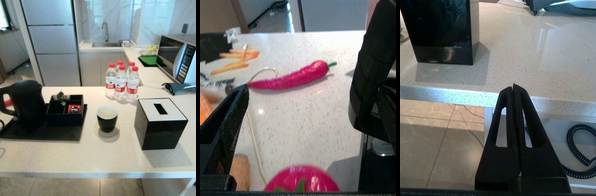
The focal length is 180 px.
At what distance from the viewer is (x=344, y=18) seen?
1591 mm

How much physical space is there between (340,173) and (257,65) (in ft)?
1.021

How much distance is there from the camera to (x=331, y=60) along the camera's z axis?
1.282 feet

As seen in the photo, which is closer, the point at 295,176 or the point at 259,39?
the point at 295,176

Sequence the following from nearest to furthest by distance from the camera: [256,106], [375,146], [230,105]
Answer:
[230,105] → [375,146] → [256,106]

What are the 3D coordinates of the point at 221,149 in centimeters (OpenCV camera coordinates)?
(-3.6, 2.4, 8.2)

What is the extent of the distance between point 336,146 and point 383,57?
0.497 feet

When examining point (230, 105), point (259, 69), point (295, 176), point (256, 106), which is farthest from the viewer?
point (259, 69)

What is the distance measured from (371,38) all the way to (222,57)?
1.477 ft

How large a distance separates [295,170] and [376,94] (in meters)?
0.096

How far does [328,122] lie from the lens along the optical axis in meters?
0.268

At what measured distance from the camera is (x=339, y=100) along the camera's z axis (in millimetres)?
300

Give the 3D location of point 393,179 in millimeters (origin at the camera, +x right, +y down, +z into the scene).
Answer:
(106, 92, 194)

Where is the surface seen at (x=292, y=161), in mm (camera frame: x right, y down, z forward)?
(-7, 84, 230)

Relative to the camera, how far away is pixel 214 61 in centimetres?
47.4

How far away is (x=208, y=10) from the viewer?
6.969ft

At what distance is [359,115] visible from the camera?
0.154m

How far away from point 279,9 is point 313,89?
3.557 m

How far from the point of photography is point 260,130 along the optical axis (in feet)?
0.910

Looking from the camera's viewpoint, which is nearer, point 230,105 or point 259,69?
point 230,105

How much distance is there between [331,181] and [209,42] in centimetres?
59.4

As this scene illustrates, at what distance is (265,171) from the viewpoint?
0.742 feet
